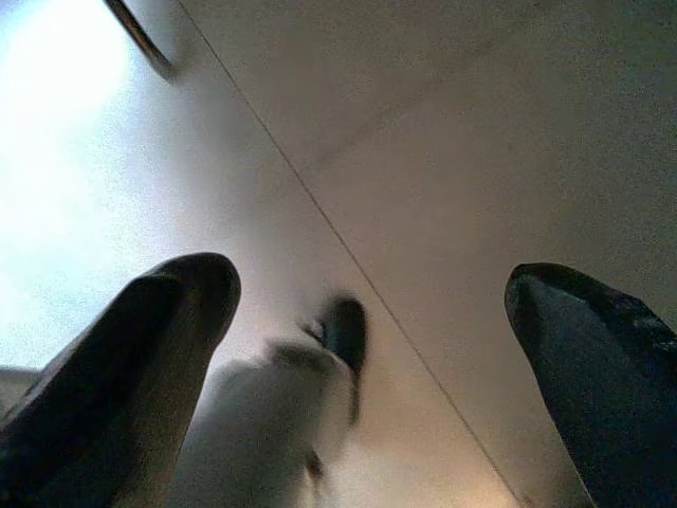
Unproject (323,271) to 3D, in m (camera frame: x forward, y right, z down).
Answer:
(0.629, -0.023, 0.032)

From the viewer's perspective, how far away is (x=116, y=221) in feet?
2.171

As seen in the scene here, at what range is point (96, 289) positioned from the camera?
66.4cm

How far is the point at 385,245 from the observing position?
0.619 m

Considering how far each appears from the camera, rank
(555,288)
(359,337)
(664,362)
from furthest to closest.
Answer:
(359,337)
(555,288)
(664,362)

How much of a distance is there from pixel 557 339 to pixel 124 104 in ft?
2.396

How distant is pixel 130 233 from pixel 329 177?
32.0 cm

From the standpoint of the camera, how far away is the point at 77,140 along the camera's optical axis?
669mm

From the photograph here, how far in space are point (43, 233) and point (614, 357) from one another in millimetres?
795

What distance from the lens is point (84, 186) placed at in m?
0.668

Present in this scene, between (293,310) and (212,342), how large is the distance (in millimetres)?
549

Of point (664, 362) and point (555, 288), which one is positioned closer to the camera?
point (664, 362)

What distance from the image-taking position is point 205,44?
2.118ft

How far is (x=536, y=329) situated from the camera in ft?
0.288

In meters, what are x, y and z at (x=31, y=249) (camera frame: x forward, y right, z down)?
(0.676, -0.488, 0.000)

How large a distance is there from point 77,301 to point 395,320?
493mm

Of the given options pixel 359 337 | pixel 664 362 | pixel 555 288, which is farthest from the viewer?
pixel 359 337

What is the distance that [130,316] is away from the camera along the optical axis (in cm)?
6.6

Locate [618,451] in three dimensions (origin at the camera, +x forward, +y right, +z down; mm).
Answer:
(67, 44, 31)

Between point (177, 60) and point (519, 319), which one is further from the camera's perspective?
point (177, 60)

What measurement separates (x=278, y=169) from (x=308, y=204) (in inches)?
2.73

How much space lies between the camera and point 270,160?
0.639 metres
